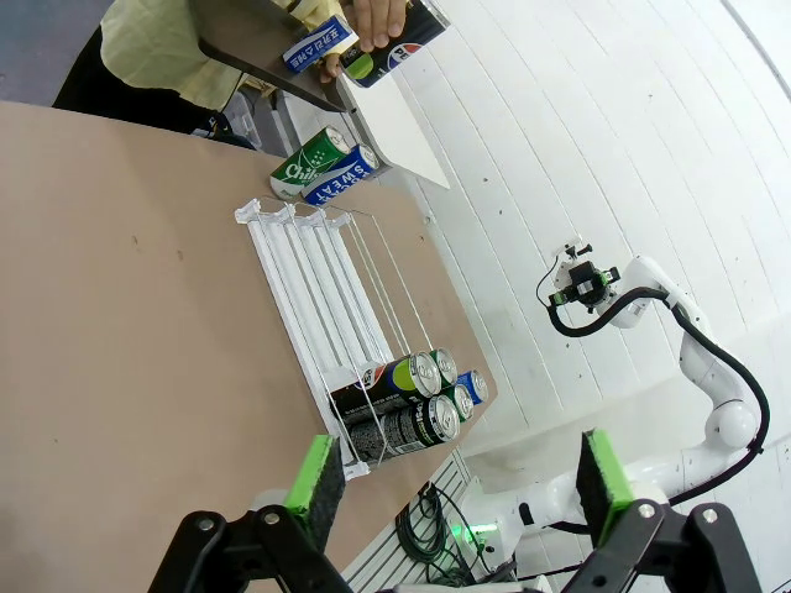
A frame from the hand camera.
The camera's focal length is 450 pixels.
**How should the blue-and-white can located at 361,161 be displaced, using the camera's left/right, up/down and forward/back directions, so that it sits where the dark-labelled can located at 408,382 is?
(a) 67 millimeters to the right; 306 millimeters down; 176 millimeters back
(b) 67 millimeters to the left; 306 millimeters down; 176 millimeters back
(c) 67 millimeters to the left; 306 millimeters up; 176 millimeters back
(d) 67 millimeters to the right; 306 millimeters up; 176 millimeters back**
a

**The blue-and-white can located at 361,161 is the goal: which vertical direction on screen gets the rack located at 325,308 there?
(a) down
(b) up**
b

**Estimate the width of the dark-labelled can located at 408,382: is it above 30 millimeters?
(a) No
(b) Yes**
b

